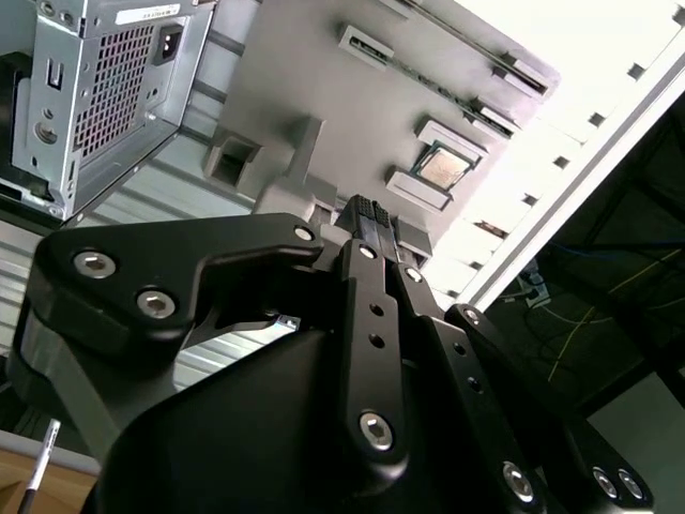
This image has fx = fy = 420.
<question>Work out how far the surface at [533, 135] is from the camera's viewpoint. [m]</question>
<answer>Approx. 0.34 m.</answer>
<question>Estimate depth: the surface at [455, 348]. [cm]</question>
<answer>Approx. 10 cm.</answer>
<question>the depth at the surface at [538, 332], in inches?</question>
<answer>Approx. 60 in.</answer>
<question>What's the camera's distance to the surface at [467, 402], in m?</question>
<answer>Approx. 0.08 m.</answer>
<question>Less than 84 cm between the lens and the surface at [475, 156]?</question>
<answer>Yes.</answer>
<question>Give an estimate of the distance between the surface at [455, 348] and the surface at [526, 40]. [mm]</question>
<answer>Approx. 293 mm.</answer>
